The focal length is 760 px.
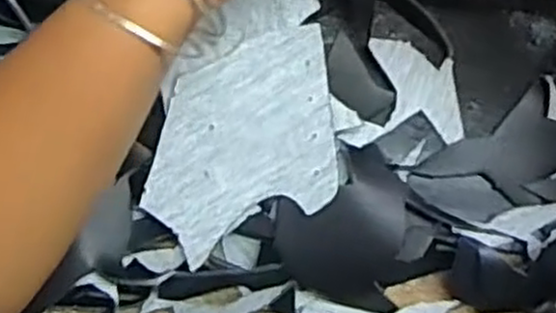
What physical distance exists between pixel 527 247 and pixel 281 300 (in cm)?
13.8

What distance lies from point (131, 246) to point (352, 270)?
12.2cm

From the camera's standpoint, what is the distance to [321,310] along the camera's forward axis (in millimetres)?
439

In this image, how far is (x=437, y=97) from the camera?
437 mm

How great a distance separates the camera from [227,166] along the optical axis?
0.418 metres

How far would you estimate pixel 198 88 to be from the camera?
16.55 inches

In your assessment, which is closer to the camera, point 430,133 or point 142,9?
point 142,9

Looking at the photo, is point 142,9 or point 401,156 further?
point 401,156

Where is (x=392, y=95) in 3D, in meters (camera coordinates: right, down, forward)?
(0.065, -0.035, 0.435)

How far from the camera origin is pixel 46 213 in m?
0.339

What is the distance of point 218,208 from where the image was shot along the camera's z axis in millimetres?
414

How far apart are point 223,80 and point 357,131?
0.267 ft

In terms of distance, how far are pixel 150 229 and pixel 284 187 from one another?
0.079m

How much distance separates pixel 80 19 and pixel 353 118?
166 millimetres

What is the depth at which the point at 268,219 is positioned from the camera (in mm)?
420

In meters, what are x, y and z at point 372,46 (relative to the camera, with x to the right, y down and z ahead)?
(0.052, -0.061, 0.425)

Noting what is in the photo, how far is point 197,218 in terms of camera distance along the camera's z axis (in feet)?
1.356

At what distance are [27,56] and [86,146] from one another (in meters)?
0.047

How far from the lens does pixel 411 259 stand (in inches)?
16.47

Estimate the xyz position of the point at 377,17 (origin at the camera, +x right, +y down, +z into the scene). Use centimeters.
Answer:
(5.7, -7.9, 43.5)

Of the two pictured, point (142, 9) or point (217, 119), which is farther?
point (217, 119)
